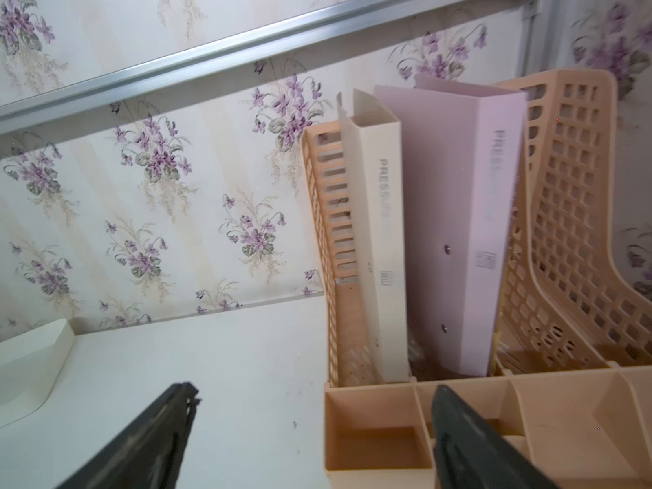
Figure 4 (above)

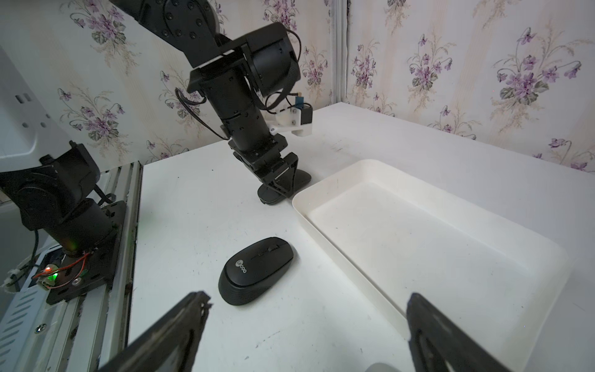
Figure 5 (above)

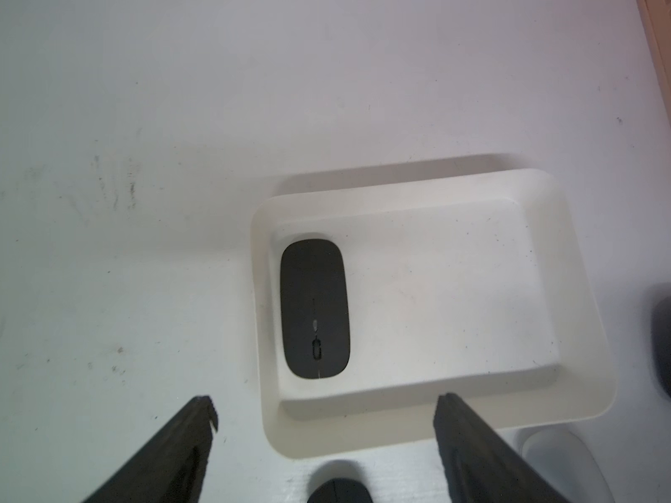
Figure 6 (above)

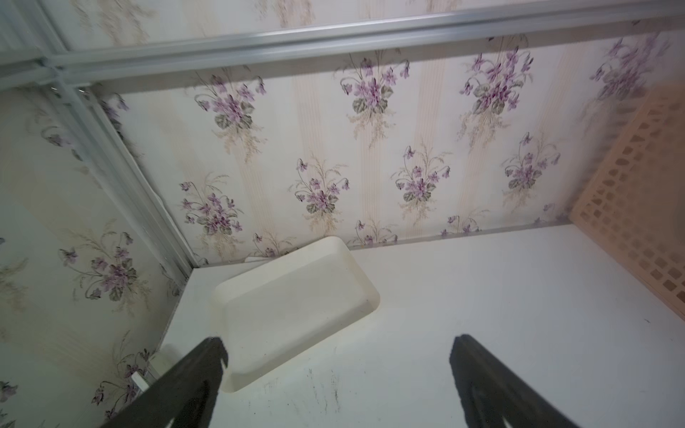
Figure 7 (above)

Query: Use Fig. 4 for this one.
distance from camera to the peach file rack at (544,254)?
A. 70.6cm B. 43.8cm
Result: B
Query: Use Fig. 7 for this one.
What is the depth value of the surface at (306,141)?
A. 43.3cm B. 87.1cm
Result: A
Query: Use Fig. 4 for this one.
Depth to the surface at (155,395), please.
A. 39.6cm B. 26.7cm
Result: A
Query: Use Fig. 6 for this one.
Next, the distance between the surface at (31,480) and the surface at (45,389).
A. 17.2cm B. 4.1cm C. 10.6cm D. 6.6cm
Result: D
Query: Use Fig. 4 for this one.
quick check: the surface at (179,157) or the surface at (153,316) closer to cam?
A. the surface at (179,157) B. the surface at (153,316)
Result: A
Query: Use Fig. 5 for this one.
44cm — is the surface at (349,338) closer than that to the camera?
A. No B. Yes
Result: B
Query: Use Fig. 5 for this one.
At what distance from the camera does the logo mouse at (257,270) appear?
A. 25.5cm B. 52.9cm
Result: A
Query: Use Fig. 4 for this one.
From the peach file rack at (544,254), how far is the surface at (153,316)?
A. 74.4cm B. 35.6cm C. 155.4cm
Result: A
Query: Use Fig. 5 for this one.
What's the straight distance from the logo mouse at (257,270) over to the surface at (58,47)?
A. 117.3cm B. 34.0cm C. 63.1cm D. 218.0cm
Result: C
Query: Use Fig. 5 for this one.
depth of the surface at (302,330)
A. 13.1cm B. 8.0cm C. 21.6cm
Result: C
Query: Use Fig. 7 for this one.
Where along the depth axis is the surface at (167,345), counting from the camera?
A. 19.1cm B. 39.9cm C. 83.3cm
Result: B
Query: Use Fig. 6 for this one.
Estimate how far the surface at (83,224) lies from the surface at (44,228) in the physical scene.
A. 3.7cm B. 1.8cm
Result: A
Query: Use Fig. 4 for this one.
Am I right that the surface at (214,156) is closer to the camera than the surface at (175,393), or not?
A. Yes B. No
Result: B
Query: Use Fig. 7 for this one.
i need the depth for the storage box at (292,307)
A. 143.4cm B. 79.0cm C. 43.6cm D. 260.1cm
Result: C
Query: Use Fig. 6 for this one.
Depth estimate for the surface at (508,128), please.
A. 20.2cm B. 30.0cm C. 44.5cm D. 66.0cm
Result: B
